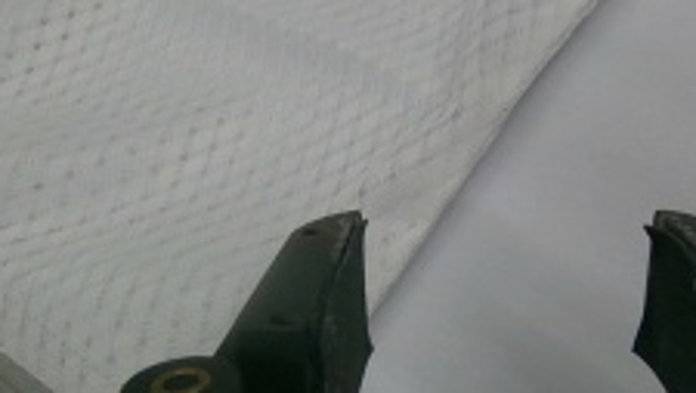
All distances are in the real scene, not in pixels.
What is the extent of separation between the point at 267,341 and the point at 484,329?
0.255 feet

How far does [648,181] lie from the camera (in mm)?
147

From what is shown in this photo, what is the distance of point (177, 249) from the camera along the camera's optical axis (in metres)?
0.167

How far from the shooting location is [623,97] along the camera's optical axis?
161 millimetres

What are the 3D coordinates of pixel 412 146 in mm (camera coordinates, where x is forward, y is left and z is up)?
(165, -16, 12)

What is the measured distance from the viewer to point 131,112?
193 mm

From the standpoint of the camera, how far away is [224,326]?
15.3cm

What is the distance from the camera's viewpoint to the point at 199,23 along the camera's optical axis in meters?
0.206

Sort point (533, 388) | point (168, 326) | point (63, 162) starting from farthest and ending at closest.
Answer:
point (63, 162), point (168, 326), point (533, 388)

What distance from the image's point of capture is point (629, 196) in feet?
0.481

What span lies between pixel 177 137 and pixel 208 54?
28mm

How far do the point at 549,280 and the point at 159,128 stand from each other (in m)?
0.109

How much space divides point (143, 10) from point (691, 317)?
7.17 inches

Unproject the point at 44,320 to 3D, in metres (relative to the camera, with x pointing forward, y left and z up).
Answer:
(0.166, 0.068, -0.029)

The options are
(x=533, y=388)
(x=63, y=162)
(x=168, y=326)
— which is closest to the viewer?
(x=533, y=388)

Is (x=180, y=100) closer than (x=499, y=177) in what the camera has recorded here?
No

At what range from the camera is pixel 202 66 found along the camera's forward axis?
0.647ft

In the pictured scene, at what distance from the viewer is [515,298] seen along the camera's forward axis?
0.141 meters

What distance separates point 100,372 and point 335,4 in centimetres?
11.4

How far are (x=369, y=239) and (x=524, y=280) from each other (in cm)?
3.7

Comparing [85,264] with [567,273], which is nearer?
[567,273]

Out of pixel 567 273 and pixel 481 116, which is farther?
pixel 481 116

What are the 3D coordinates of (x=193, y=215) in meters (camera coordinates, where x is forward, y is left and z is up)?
(0.172, 0.036, -0.005)
